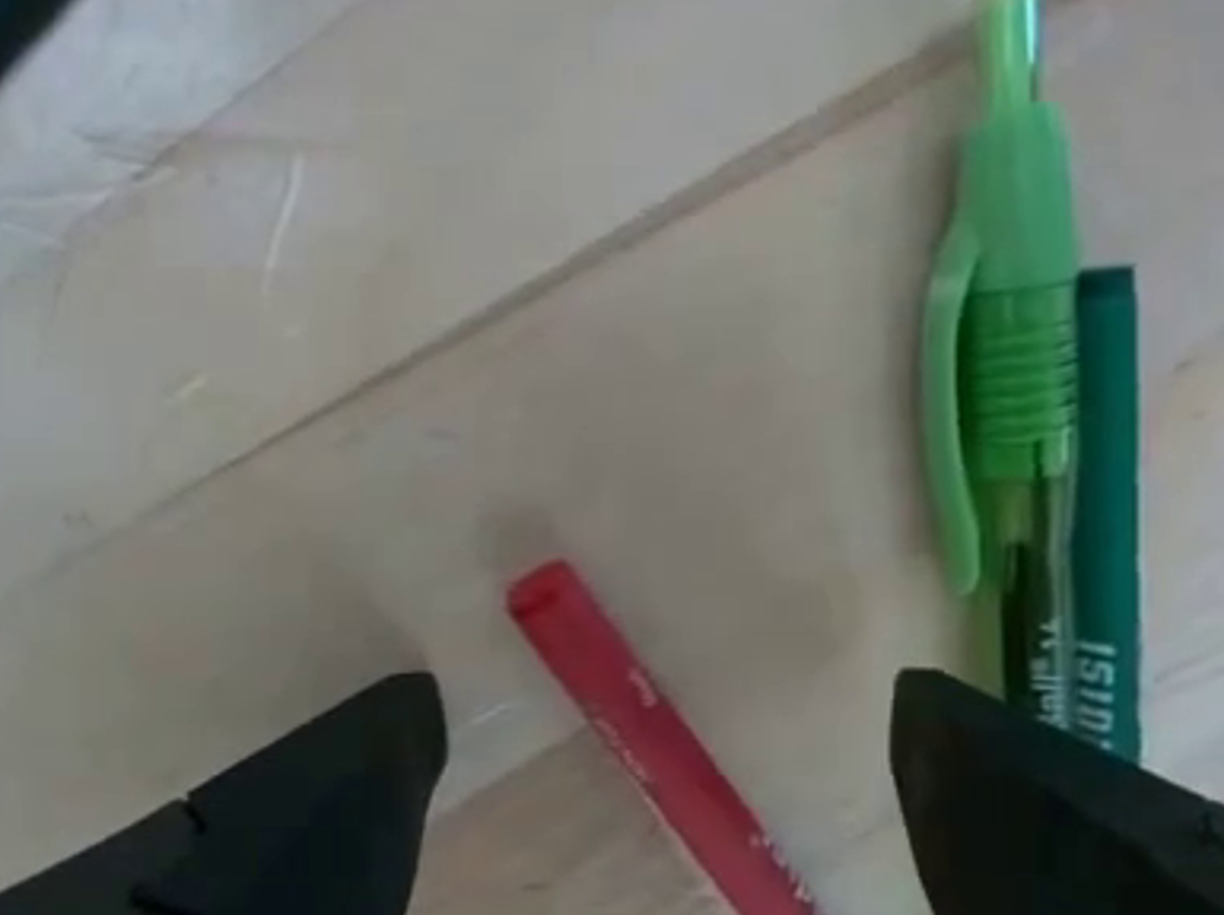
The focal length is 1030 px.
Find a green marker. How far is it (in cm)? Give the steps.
Pixel: (1003, 281)
Opposite edges: (923, 346), (1076, 348)
Span in pixels = sqrt((1076 - 923)^2 + (348 - 346)^2) = 153 px
Real span ≈ 1.4 cm
Depth = focal length * real span / span in pixels = 1030 * 1.4 / 153 = 9.4 cm
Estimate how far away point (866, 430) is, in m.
0.09
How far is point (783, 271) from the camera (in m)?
0.09
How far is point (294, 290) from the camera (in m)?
0.09
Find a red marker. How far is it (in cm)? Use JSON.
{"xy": [586, 656], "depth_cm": 9.3}
